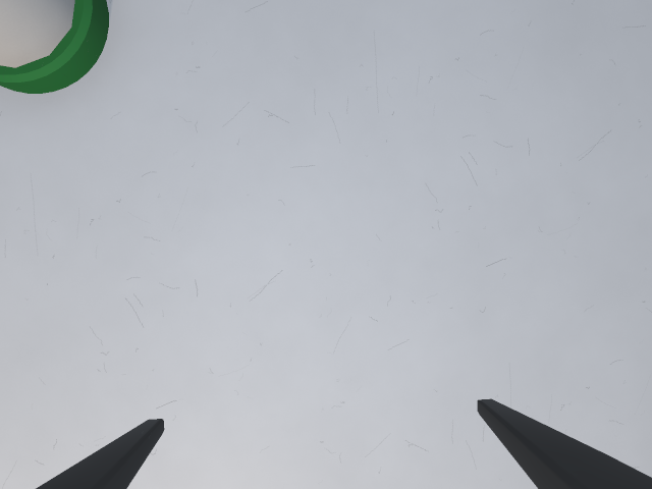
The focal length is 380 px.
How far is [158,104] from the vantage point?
0.755 ft

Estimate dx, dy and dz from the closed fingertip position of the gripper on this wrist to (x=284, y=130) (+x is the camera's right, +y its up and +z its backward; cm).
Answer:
(-2.4, 12.2, -11.7)

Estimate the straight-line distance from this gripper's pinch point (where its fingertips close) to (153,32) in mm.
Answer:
237

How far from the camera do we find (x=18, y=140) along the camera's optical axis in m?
0.228

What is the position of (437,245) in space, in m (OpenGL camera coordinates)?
(0.070, 0.000, -0.239)

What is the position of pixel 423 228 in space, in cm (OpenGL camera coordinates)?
(6.1, 1.0, -23.8)

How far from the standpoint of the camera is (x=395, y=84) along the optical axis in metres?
0.234

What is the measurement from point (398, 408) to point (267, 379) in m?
0.086

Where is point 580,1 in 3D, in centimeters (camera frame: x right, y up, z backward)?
(15.9, 15.2, -23.6)

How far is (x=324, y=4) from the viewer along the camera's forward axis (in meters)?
0.231

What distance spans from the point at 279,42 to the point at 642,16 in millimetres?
228

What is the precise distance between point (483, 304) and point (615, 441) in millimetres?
128

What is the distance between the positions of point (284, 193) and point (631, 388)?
25.8 centimetres

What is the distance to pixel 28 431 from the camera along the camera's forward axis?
0.235m

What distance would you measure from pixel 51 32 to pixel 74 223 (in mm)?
104

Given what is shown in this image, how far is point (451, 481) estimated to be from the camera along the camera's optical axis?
0.245 m

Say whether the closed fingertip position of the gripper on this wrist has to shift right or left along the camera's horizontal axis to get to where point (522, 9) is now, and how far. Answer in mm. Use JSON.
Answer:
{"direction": "right", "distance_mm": 123}

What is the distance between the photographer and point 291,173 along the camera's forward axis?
0.769ft

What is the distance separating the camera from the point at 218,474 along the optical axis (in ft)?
0.786

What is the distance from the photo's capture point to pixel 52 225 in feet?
0.756

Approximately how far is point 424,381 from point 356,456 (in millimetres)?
65
